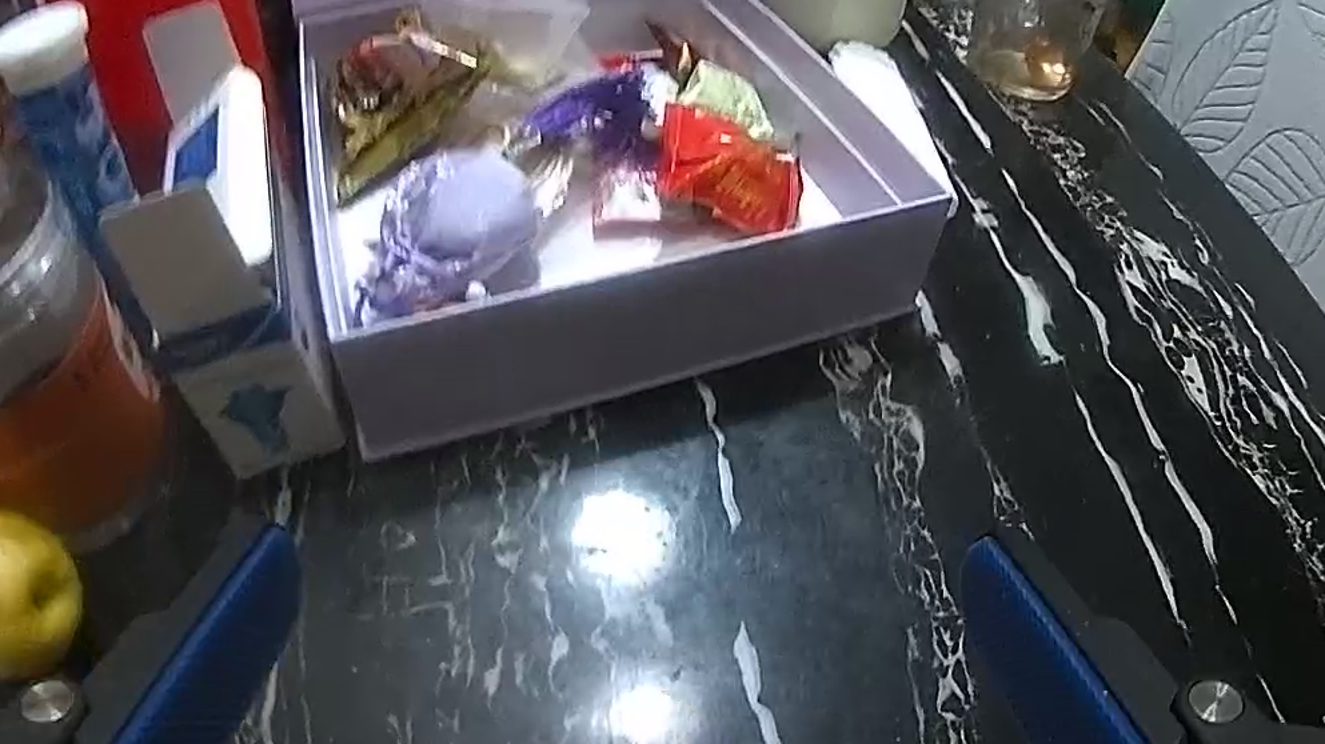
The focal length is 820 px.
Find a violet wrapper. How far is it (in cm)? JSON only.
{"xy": [589, 111], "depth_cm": 34.8}
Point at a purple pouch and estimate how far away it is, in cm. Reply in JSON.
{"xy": [449, 224], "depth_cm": 28.9}
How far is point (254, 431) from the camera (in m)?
0.241
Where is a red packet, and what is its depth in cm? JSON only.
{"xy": [735, 178], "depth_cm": 32.5}
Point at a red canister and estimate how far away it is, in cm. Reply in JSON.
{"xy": [148, 4], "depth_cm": 24.3}
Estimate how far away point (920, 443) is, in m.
0.274
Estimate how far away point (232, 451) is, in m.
0.243
